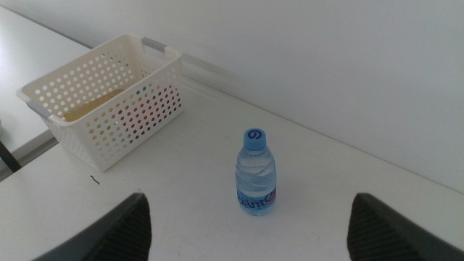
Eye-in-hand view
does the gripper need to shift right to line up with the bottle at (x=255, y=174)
yes
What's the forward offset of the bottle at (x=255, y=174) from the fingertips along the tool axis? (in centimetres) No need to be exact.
32 cm
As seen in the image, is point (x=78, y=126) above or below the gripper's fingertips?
above
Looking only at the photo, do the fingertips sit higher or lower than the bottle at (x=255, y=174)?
lower
